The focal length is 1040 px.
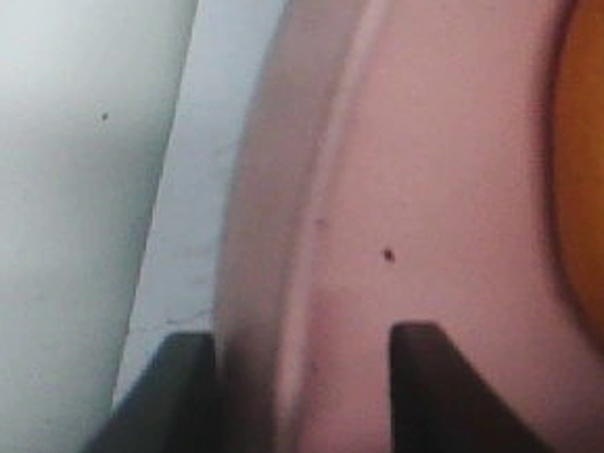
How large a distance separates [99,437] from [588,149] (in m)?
0.113

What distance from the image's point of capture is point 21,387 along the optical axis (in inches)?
7.70

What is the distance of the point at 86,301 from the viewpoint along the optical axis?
199 millimetres

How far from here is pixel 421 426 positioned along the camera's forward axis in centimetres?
10.0

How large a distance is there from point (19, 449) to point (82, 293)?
3.1 cm

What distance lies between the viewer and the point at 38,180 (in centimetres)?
18.6

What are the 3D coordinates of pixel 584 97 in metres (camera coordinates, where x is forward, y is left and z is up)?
(0.176, -0.048, 0.022)

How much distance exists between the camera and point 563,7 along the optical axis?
17.5 centimetres

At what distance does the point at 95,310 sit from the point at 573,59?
0.326ft

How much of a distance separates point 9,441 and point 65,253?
3.6cm

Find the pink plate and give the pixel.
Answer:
[462,84]

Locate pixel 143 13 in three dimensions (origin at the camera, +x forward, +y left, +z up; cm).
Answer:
(18.8, 2.9, 3.9)

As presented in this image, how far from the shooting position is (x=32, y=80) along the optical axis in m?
0.180

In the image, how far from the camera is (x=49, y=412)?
0.659 ft

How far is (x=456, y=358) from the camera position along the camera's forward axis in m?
0.110
